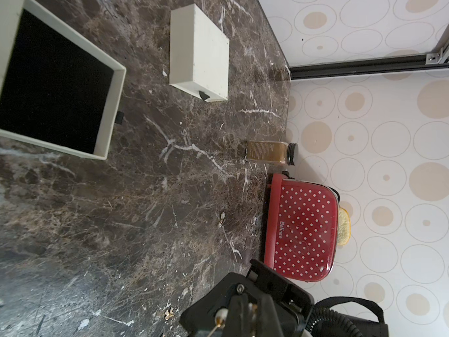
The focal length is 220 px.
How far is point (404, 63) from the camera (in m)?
0.66
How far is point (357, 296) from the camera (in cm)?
71.3
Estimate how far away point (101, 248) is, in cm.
21.1
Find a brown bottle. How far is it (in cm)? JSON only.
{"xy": [277, 153], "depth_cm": 44.6}
